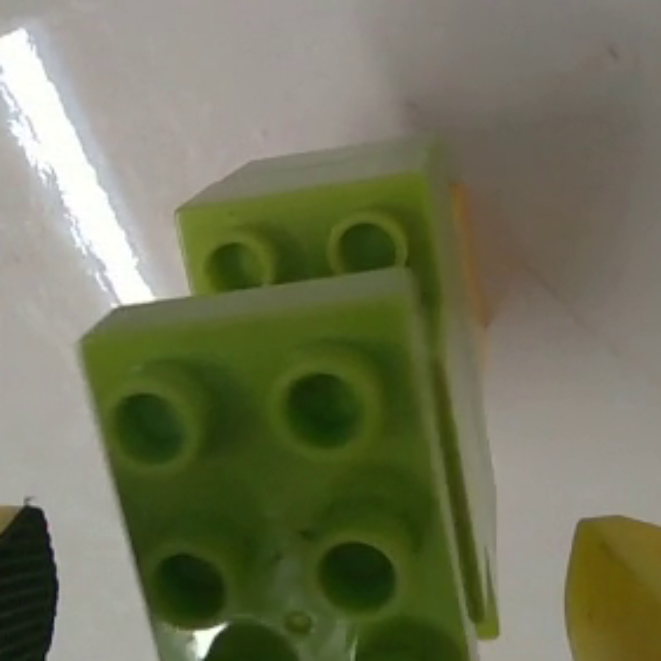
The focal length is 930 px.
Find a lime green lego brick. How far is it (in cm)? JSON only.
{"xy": [269, 431], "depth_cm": 8.9}
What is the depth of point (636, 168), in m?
0.177
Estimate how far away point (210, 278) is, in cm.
11.7
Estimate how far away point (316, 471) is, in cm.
8.9
